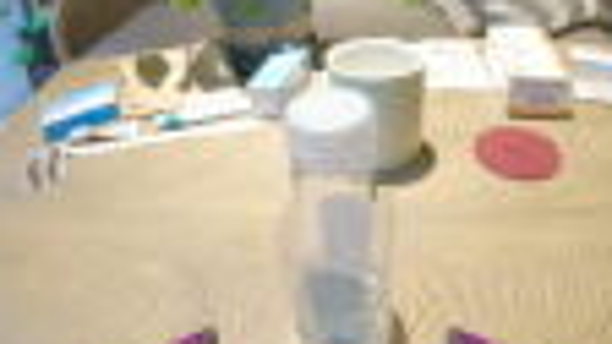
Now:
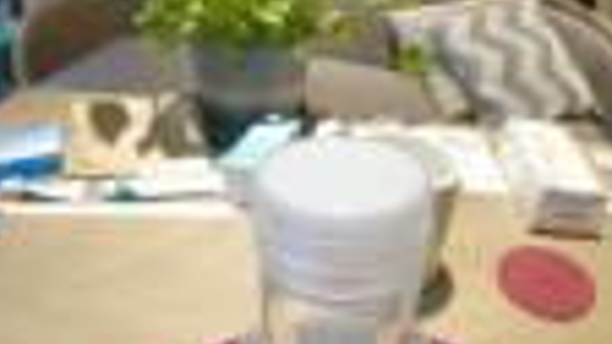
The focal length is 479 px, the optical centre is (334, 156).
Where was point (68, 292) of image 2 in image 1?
[136, 197]
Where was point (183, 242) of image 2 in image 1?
[222, 150]
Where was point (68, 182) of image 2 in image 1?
[125, 123]
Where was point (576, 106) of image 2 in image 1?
[582, 15]
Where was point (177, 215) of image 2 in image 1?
[216, 132]
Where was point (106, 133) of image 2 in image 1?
[152, 80]
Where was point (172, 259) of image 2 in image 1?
[215, 163]
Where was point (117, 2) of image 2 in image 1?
out of view
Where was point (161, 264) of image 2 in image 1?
[207, 167]
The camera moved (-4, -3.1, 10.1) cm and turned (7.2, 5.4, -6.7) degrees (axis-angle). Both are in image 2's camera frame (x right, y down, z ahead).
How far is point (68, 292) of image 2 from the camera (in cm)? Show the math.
In image 1: (136, 197)
Lens distortion: too large to triangulate
Depth by eye ≈ 29.3 cm
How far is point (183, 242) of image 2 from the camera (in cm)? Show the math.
In image 1: (222, 150)
Lens distortion: too large to triangulate
Depth by eye ≈ 36.0 cm
